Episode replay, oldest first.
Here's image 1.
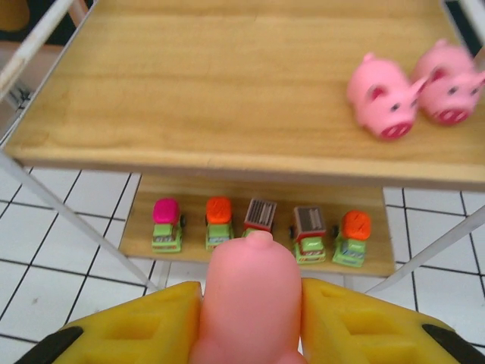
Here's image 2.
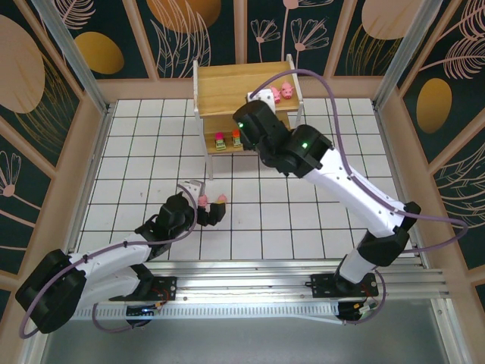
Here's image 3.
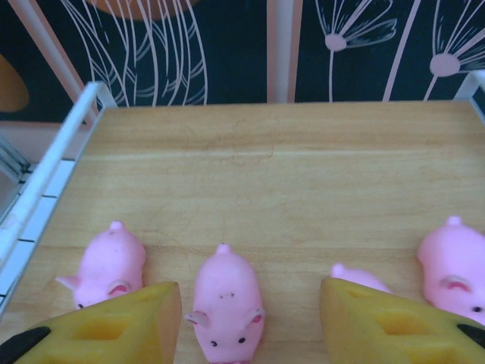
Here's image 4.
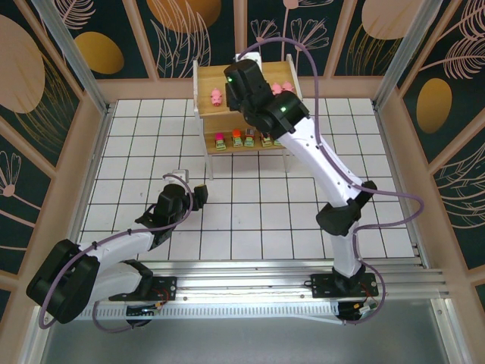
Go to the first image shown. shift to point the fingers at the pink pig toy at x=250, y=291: 0.0 inches right, then 0.5 inches up
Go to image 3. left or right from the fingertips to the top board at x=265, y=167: right
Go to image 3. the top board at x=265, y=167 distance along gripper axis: 4.6 inches
